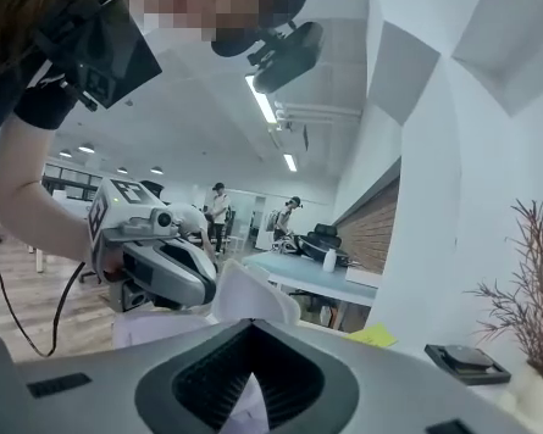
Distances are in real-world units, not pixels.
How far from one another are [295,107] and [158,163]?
13.406 ft

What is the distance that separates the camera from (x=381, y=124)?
130.0 centimetres

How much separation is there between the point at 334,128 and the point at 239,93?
1.882 m

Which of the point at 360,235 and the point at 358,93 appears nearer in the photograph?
the point at 360,235

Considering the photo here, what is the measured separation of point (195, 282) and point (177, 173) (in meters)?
5.422

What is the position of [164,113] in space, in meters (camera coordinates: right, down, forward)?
(-2.444, -2.476, 3.626)

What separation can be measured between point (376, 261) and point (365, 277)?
64.7cm

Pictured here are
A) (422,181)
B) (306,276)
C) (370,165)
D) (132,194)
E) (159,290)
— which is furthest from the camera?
(370,165)

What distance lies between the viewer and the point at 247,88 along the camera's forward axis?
2.812 meters

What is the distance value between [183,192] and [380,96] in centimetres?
502.6

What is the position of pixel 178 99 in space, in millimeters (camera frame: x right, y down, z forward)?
(-1841, -2471, 3197)

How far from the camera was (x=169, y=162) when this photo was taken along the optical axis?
4684 millimetres

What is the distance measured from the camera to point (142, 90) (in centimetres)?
282.2

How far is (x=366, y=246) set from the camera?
5.670 ft

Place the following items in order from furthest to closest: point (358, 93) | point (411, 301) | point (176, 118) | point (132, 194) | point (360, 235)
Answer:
point (176, 118) > point (358, 93) > point (360, 235) > point (411, 301) > point (132, 194)

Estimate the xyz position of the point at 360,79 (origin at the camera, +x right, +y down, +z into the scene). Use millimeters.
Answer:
(1225, -1864, 2105)

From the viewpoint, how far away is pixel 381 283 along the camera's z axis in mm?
652

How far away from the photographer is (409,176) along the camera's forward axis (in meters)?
0.589

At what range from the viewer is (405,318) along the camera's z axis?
0.387m

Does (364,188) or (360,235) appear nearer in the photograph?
(364,188)

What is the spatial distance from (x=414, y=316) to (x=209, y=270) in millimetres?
487

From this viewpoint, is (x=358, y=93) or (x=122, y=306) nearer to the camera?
(x=122, y=306)

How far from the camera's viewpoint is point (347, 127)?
3188 millimetres
